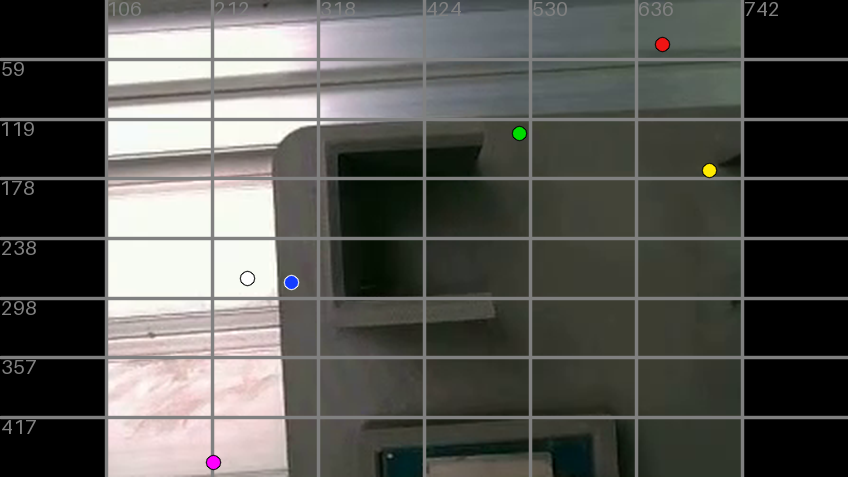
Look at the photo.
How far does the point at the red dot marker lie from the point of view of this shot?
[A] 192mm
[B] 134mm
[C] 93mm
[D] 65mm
A
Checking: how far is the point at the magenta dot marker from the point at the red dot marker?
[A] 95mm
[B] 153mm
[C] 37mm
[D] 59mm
B
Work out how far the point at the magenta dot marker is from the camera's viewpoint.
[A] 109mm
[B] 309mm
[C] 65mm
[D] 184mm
D
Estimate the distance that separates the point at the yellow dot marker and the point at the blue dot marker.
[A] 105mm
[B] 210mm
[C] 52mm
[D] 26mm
A
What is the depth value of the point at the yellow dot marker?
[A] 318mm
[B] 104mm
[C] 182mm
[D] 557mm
C
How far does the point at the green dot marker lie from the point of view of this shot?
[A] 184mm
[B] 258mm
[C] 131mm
A
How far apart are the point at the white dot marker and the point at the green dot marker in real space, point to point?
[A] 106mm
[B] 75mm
B
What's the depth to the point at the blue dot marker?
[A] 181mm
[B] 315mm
A
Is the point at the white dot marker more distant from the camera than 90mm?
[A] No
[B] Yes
B
